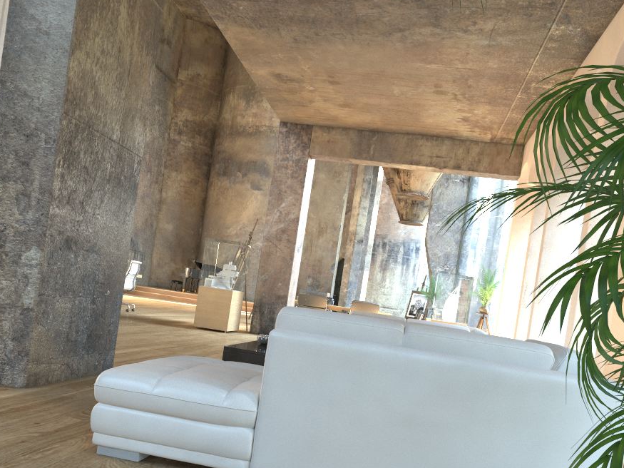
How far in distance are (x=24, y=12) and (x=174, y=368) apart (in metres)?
2.45

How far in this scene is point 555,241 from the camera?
788cm

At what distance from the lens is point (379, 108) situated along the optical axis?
10.0 meters

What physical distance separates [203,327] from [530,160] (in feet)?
19.8

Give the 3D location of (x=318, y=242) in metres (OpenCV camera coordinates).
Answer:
(0.18, 0.27, 18.29)

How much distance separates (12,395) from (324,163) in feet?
51.3

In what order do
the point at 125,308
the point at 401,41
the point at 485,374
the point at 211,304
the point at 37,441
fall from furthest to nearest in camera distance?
the point at 125,308 → the point at 211,304 → the point at 401,41 → the point at 37,441 → the point at 485,374

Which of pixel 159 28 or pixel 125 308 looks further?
pixel 125 308

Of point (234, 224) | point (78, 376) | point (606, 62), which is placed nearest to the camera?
point (78, 376)

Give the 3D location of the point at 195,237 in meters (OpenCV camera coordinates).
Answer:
(-5.07, 0.19, 27.22)

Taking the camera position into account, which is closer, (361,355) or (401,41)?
(361,355)

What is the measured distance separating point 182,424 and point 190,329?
7.65 m

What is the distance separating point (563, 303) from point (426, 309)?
17.4 meters

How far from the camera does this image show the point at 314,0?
22.5 feet

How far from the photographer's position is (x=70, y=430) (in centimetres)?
279

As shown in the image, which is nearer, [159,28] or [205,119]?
[159,28]

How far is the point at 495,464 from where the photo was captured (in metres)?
2.23

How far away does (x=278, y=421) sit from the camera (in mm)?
2372

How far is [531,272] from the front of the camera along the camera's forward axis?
8.80 meters

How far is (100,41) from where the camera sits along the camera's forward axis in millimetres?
4080

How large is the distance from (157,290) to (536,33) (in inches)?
741

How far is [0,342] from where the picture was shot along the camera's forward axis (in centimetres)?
362

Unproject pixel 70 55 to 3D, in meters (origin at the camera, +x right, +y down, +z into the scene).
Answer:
(-1.41, -1.03, 3.78)
